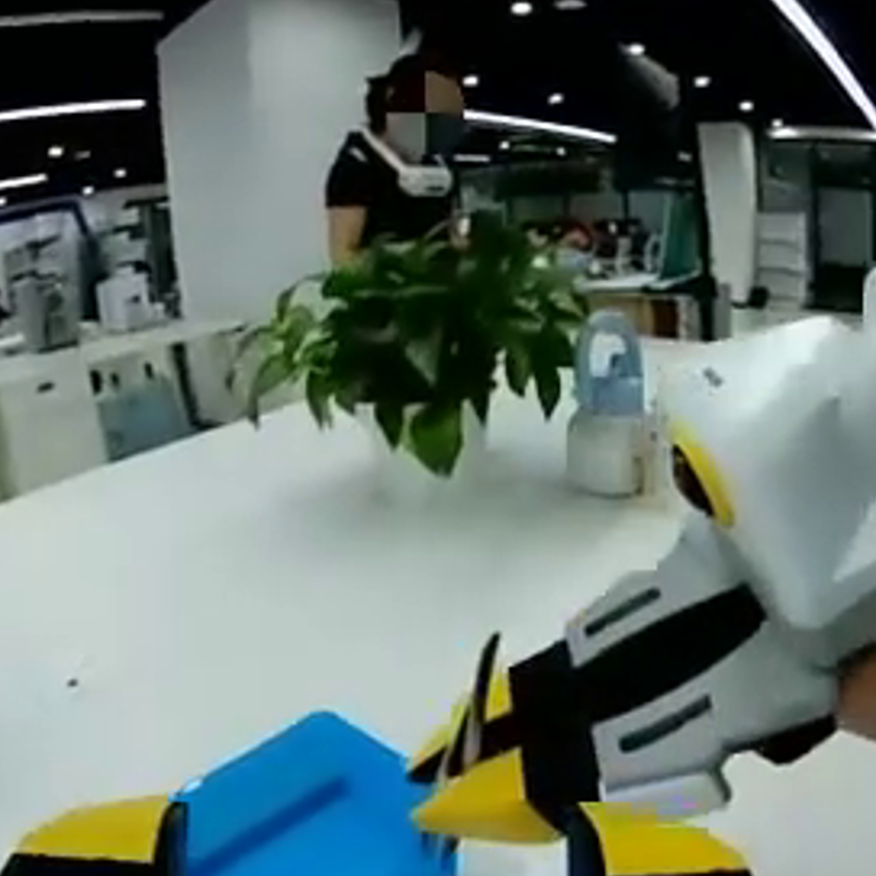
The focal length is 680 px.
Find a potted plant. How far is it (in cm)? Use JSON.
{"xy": [407, 336], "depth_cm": 64.2}
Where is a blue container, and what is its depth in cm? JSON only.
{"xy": [307, 851], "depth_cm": 34.4}
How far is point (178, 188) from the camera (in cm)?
328.0
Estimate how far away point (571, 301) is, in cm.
73.2
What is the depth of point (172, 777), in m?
0.409
